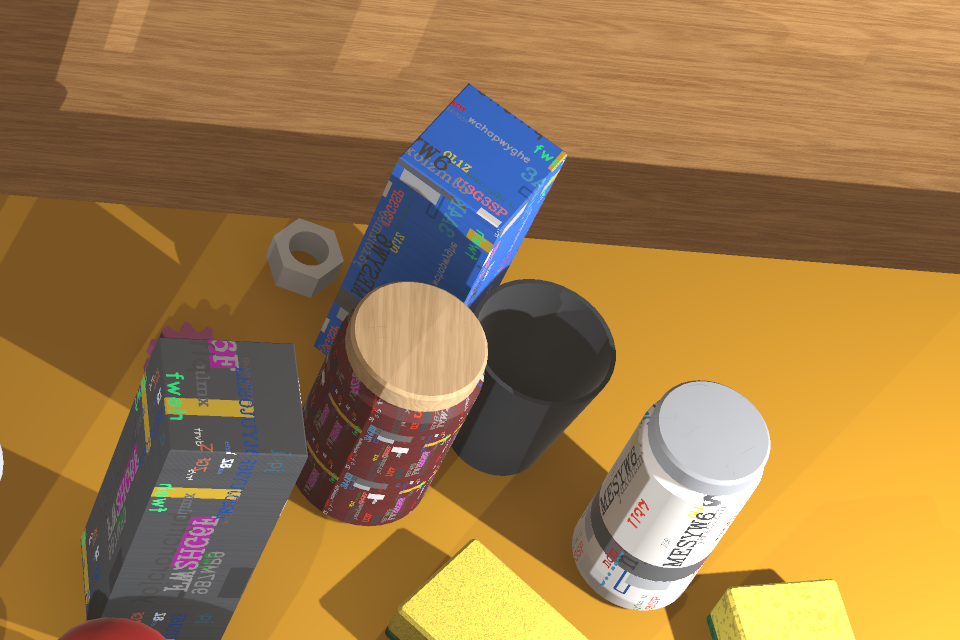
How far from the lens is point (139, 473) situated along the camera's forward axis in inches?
66.20

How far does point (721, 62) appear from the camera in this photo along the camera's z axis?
2.18 m

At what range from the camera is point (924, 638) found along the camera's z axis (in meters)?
1.95

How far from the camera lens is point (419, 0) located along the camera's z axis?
6.852ft

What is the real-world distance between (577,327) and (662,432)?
12.8 centimetres

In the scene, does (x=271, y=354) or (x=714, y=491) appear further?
(x=714, y=491)

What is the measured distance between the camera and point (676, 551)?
1.84 meters

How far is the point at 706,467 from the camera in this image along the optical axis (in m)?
1.79

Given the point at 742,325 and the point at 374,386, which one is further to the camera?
the point at 742,325

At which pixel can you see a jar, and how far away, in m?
[390, 402], 1.775 m

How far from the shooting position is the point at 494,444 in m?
1.89

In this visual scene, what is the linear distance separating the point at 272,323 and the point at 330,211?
344 millimetres

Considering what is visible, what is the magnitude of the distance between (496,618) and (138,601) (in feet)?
0.69

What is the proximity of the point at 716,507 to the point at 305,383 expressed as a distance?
27.0 cm

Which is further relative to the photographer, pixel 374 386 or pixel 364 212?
pixel 364 212

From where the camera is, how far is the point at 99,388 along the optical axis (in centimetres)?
187.8

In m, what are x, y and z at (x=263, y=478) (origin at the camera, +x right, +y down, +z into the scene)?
(-0.109, 0.080, 1.653)

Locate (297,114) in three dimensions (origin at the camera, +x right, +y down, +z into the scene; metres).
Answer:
(-0.121, -0.137, 2.176)
